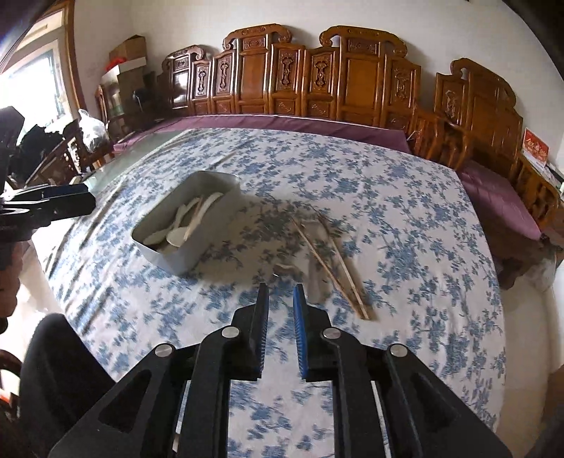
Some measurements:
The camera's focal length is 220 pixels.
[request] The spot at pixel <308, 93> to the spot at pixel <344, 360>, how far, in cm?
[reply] 141.2
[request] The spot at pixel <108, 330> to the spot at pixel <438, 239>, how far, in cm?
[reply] 59.7
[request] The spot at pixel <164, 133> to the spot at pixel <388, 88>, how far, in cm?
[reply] 123.8
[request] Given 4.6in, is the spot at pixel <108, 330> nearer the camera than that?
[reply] no
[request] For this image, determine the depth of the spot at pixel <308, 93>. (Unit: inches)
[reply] 44.0
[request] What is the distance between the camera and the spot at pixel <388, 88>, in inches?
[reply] 35.9
